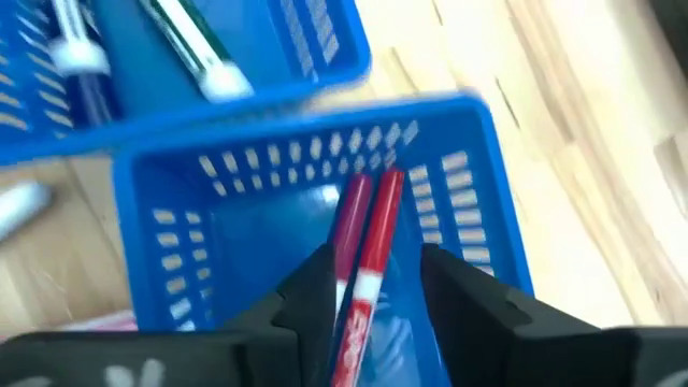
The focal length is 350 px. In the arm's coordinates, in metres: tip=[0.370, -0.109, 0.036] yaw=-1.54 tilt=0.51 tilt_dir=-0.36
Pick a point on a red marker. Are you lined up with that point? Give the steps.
Red marker: at (369, 258)
Spot straight below the gripper: (352, 250)
Gap right in the picture ≈ 0.007 m
Gap up in the picture ≈ -0.003 m
Picture right, in the arm's axes = (cos(yaw), sin(yaw)) = (cos(-1.54), sin(-1.54)) = (0.031, -1.000)
Picture up, in the arm's axes = (-sin(yaw), cos(yaw)) = (1.000, 0.031)
Move = gap right · picture right + gap up · picture up = 0.007 · (0.031, -1.000) + (-0.003) · (1.000, 0.031) = (-0.003, -0.007) m
Goal = tip + move = (0.370, -0.109) + (-0.003, -0.007) = (0.367, -0.116) m
Distance to move = √((-0.003)² + (-0.007)²) = 0.008 m
Lined up (within 0.02 m)? 0.008 < 0.02, so yes
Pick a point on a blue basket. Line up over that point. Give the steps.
Blue basket: at (472, 161)
Spot straight below the gripper: (352, 250)
Gap right in the picture ≈ 0.034 m
Gap up in the picture ≈ 0.032 m
Picture right, in the arm's axes = (cos(yaw), sin(yaw)) = (cos(-1.54), sin(-1.54)) = (0.031, -1.000)
Picture up, in the arm's axes = (-sin(yaw), cos(yaw)) = (1.000, 0.031)
Move = gap right · picture right + gap up · picture up = 0.034 · (0.031, -1.000) + 0.032 · (1.000, 0.031) = (0.033, -0.033) m
Goal = tip + move = (0.370, -0.109) + (0.033, -0.033) = (0.403, -0.142) m
Distance to move = √(0.033² + (-0.033)²) = 0.047 m
Lined up before moving (within 0.02 m)? 0.047 ≥ 0.02, so no
